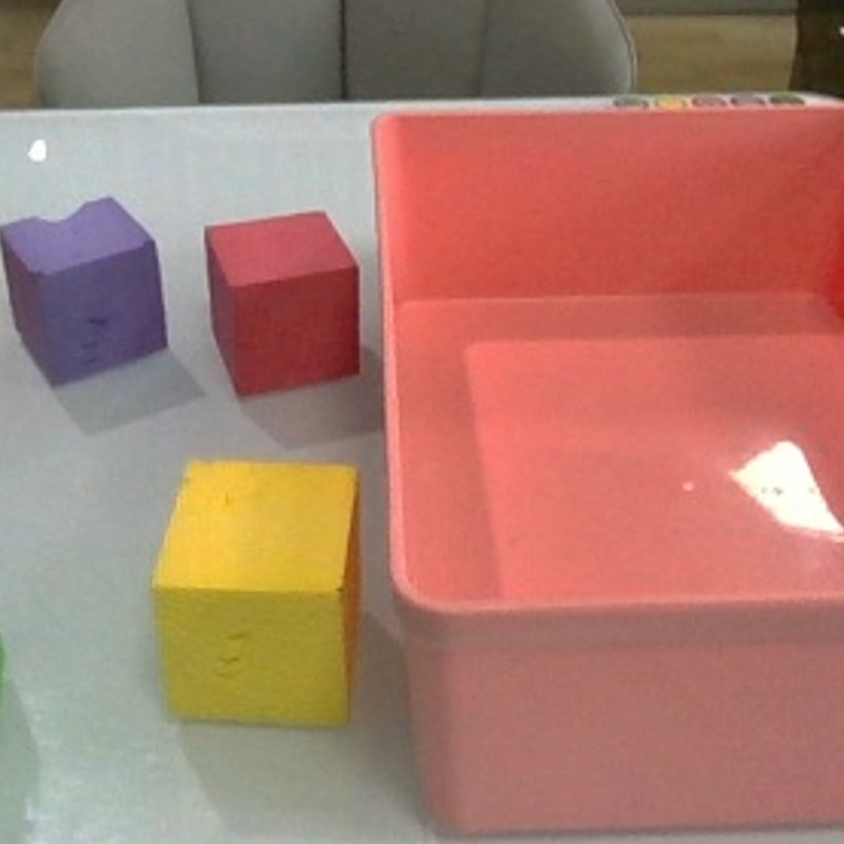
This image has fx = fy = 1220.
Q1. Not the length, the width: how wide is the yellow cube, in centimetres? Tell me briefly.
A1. Best guess: 6.3 cm.

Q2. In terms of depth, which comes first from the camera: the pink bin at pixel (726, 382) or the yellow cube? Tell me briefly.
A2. Going with the yellow cube.

